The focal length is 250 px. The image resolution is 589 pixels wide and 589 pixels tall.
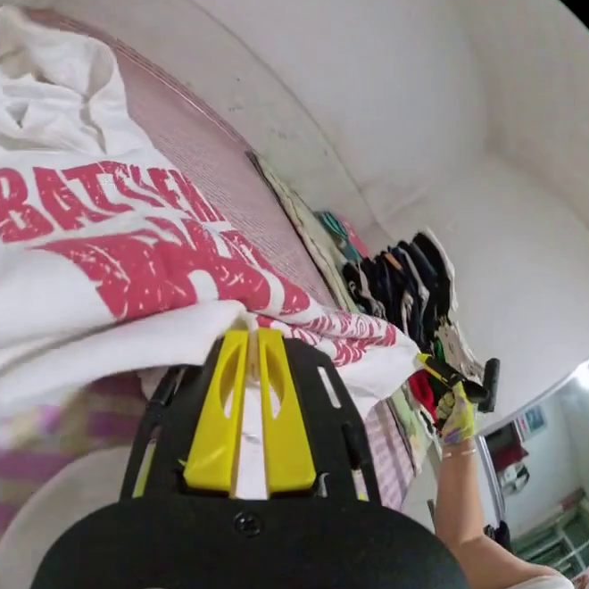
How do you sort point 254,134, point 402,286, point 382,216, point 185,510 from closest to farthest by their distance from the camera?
point 185,510 < point 402,286 < point 254,134 < point 382,216

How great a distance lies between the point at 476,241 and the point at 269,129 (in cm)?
187.5

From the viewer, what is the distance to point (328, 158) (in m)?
1.862

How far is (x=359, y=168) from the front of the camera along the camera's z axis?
197.6cm

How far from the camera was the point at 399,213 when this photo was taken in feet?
7.767

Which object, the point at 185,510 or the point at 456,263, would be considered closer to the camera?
the point at 185,510

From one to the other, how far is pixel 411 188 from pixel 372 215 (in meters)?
0.480

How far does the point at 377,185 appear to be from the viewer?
6.976 feet

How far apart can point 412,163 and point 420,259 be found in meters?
1.557

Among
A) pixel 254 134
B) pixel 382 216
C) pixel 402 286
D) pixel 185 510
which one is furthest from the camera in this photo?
pixel 382 216

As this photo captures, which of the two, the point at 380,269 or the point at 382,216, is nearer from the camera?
the point at 380,269

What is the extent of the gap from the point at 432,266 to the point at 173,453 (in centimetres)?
112.4

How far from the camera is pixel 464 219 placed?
6.566 feet

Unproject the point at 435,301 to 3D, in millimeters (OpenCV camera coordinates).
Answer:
(618, 14, 1019)

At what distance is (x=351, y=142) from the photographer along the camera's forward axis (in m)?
1.794

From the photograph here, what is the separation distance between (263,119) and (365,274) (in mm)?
1325

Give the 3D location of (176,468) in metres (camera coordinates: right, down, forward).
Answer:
(-0.031, 0.047, 0.053)

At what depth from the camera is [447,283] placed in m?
0.954

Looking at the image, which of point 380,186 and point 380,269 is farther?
point 380,186

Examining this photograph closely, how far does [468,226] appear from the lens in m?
1.964

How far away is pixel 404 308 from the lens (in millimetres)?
1011

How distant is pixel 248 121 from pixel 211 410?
191.2 centimetres

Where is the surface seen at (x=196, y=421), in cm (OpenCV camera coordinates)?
(-3.0, 3.9, 6.8)
